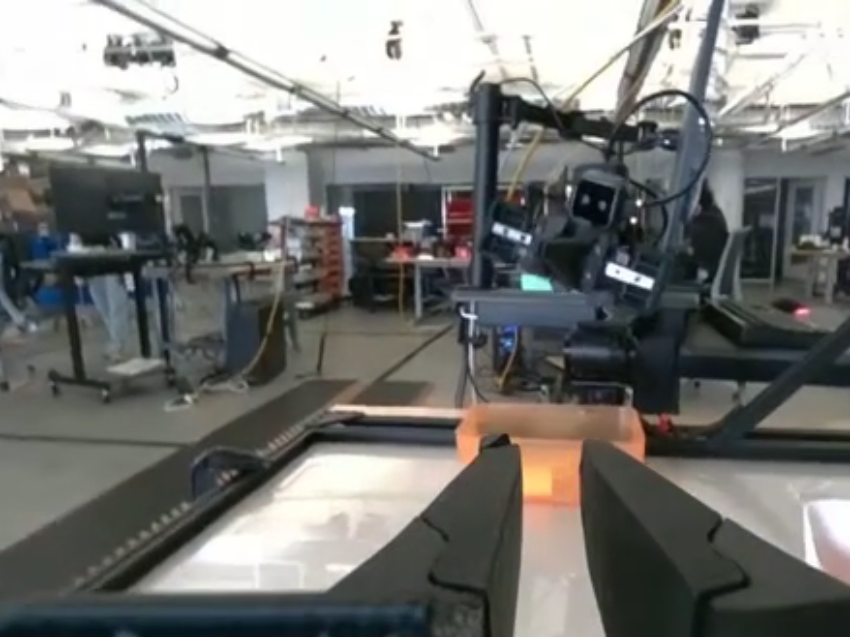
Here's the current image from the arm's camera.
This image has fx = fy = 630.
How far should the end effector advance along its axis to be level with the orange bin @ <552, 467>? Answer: 34.7 cm
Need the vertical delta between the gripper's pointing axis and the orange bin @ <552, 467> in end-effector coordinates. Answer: down by 20.2 cm
